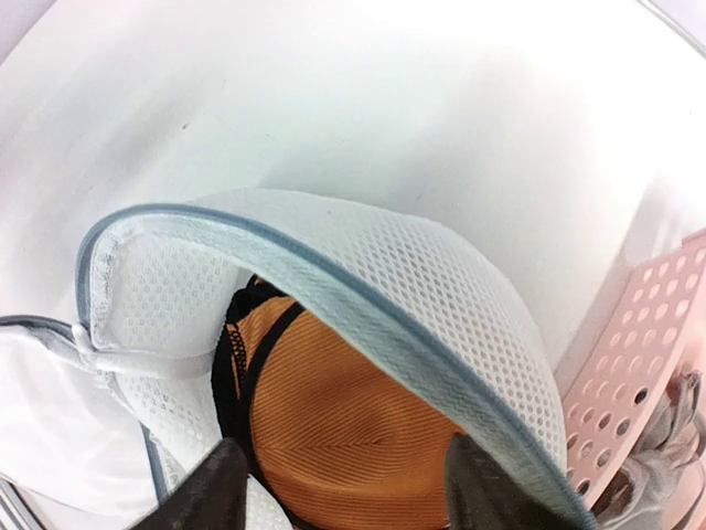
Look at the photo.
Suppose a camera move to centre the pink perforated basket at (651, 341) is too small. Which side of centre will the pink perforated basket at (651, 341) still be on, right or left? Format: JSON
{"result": "right"}
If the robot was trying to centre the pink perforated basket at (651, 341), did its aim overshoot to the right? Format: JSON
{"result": "no"}
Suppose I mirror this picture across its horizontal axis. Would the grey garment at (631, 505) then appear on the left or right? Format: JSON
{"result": "right"}
